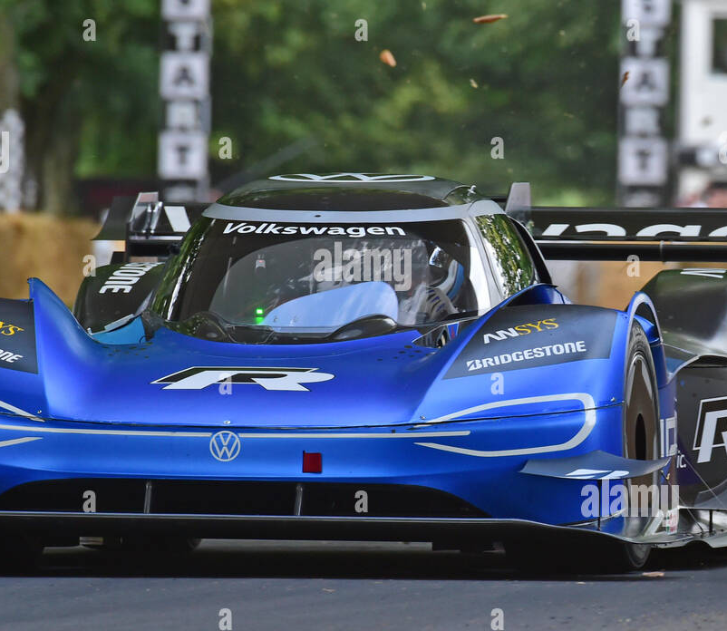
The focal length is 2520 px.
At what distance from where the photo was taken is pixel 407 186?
949 centimetres

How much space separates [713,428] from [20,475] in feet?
9.86

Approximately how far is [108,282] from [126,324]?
103 cm

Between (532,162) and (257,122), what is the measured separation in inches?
545

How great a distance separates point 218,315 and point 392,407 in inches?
52.6

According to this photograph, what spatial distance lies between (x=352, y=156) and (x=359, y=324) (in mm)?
53104

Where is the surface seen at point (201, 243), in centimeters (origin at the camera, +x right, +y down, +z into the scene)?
(-61, -27, 944)

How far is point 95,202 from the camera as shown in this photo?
5574cm

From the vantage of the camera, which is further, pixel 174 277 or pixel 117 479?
pixel 174 277

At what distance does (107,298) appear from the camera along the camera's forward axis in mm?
9976

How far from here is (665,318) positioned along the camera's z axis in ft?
33.3

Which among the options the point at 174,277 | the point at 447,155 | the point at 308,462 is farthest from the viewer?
the point at 447,155

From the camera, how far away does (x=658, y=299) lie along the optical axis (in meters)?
10.3

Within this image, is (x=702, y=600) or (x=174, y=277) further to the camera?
(x=174, y=277)

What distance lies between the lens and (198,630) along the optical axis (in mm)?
7076

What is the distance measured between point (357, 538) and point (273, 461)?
13.9 inches

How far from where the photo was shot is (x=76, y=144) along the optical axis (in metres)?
53.3

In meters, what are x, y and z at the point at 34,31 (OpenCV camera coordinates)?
(-5.69, -4.92, 43.61)

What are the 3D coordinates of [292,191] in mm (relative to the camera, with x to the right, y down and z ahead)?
(-271, -471, 9592)

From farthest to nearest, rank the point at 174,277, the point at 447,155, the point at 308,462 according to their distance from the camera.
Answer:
the point at 447,155, the point at 174,277, the point at 308,462

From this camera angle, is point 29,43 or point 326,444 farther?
point 29,43

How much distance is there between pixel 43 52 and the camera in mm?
43673

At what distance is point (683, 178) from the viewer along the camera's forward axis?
228 feet
